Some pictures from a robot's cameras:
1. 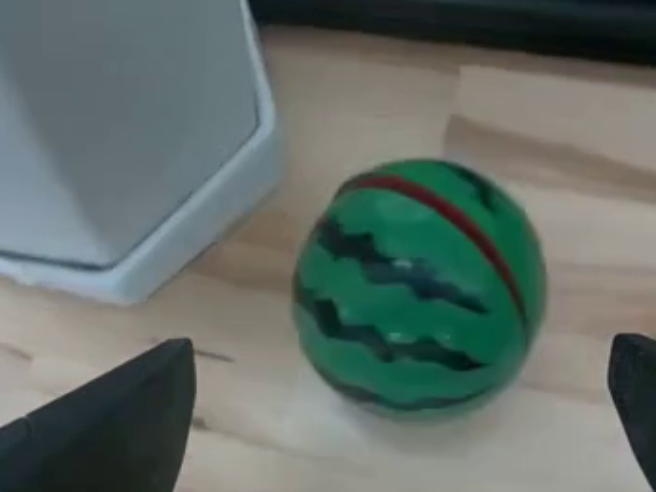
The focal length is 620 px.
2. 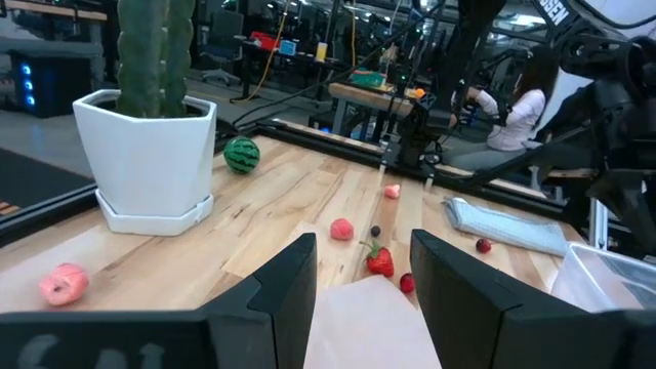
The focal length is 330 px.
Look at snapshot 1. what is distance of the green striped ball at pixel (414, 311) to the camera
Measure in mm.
134
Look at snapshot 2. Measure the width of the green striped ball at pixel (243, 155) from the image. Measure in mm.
60
